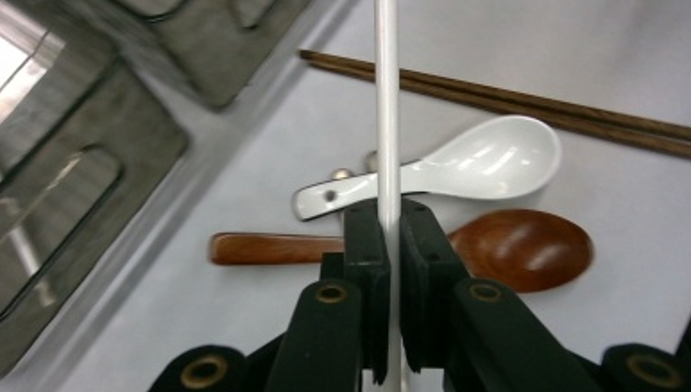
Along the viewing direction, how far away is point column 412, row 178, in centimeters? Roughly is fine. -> 20 cm
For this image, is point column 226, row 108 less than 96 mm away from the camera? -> nope
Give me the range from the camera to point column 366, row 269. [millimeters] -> 78 mm
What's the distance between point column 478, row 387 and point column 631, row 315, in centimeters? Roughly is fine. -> 18 cm
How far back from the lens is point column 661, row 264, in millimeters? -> 196 mm
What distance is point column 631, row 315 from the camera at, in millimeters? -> 190 mm
